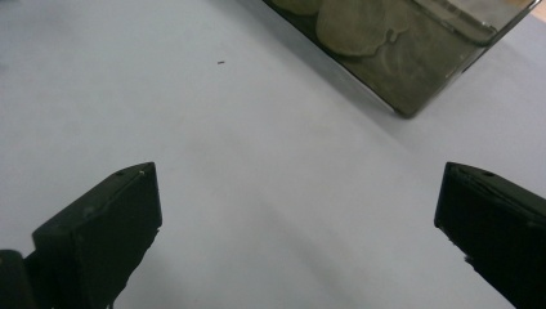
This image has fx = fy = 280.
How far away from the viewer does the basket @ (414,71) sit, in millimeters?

180 mm or so.

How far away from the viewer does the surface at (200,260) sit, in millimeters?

164 mm or so.

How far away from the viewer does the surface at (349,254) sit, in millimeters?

170 mm or so.

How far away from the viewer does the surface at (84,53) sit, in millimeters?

223 mm or so.

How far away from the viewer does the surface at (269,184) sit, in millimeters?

186 mm or so.

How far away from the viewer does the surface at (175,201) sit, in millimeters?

177 mm or so.

